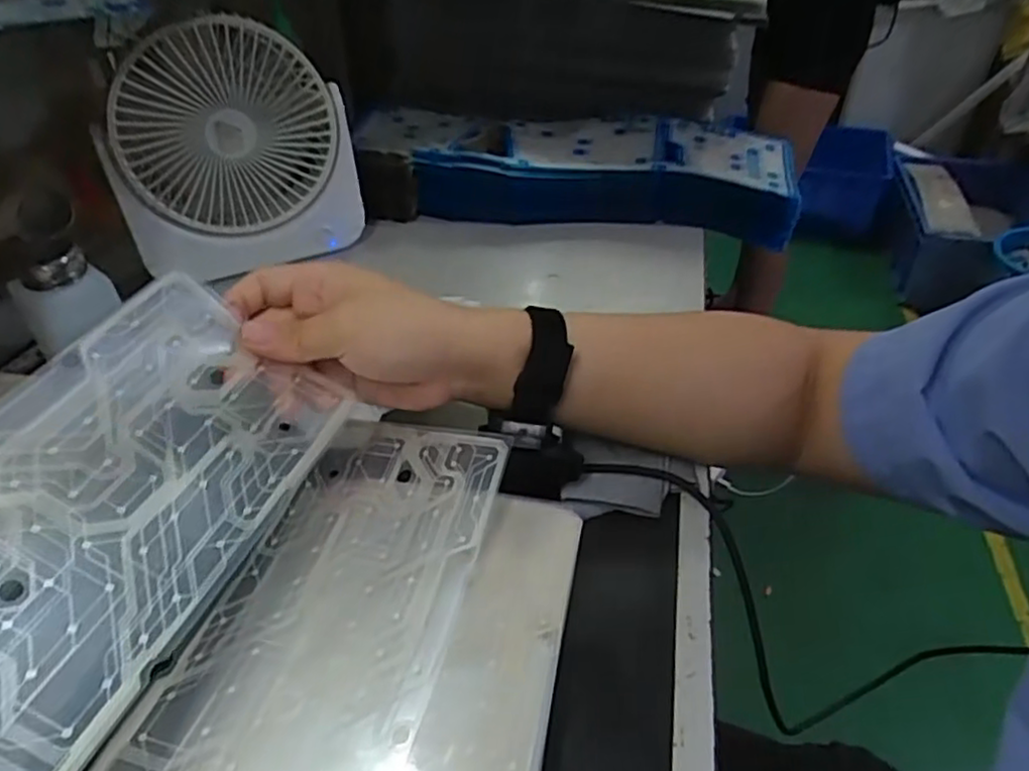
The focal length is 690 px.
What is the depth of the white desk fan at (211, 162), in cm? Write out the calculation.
Edge pixels: (191, 17), (251, 269)
Actual span ≈ 21.0 cm
Span in the image = sqrt((251 - 191)^2 + (269 - 17)^2) = 259 px
Depth = focal length * actual span / span in the image = 690 * 21.0 / 259 = 55.9 cm
